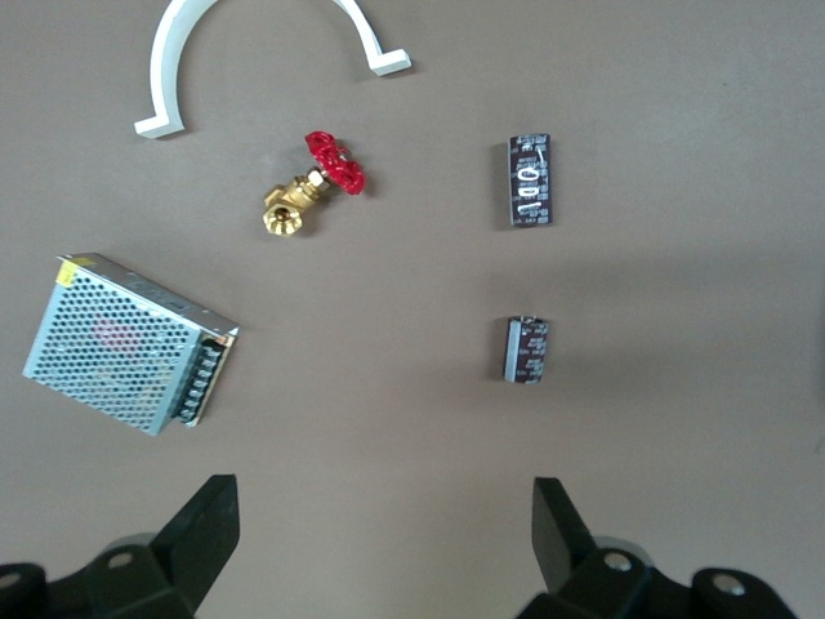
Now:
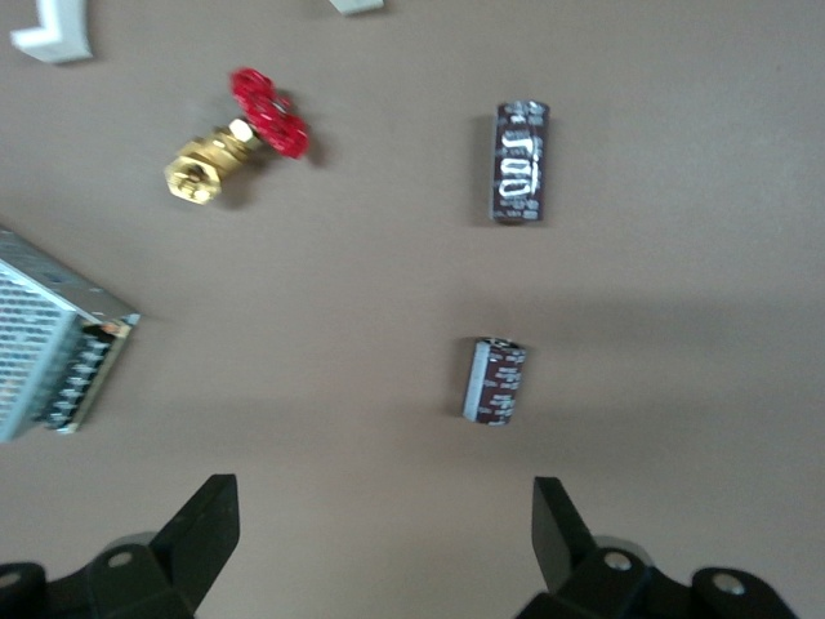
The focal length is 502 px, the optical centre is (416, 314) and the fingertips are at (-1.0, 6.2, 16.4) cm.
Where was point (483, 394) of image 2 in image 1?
[519, 360]
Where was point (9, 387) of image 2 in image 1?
[151, 393]
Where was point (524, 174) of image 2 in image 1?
[535, 189]
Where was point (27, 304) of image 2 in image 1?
[161, 328]
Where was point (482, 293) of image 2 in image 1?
[510, 282]
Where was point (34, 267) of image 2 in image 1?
[161, 299]
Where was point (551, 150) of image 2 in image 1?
[553, 166]
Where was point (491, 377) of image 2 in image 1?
[524, 346]
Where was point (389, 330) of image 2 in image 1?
[439, 319]
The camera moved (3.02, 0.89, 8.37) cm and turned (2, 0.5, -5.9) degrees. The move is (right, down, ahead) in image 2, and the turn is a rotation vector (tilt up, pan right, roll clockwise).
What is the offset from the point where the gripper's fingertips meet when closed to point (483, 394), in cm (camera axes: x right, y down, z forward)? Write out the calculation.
In image 1: (519, 360)
Lens distortion: small
Corrected for the turn = (519, 360) rotated by (-2, -0.5, 5.9) degrees = (509, 388)
Disparity in x = 509 - 483 = 26 px
Pixels from centre = 509 - 416 = 93 px
Depth = (focal length × move right - pixels from centre × move ahead) / disparity = (502 × 3.02 - 93 × 8.37) / 26 = (1516.04 - 778.41) / 26 = 737.63 / 26 = 28.4 cm
Right of the camera = (x - centre x) × depth / focal length = (483 - 416) × 28.4 / 502 = 3.8 cm
Down from the camera = (y - centre y) × depth / focal length = (394 - 314) × 28.4 / 502 = 4.5 cm
From the fingertips = (right, down, depth) - fingertips = (3.8, 4.5, 28.4) - (-1.0, 6.2, 16.4) = (4.8, -1.7, 12.0) cm
Between the fingers? no
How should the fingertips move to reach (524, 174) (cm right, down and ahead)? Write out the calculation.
In image 1: (535, 189)
Lens distortion: small
Corrected for the turn = (535, 189) rotated by (-2, -0.5, 5.9) degrees = (541, 220)
Disparity in y = 220 - 174 = 46 px
Pixels from centre = 220 - 314 = -94 px
Depth = (focal length × move down - pixels from centre × move ahead) / disparity = (502 × 0.89 - (-94) × 8.37) / 46 = (446.78 - (-786.78)) / 46 = 1233.56 / 46 = 26.8 cm
Right of the camera = (x - centre x) × depth / focal length = (524 - 416) × 26.8 / 502 = 5.8 cm
Down from the camera = (y - centre y) × depth / focal length = (174 - 314) × 26.8 / 502 = -7.5 cm
From the fingertips = (right, down, depth) - fingertips = (5.8, -7.5, 26.8) - (-1.0, 6.2, 16.4) = (6.8, -13.7, 10.4) cm
Between the fingers? no
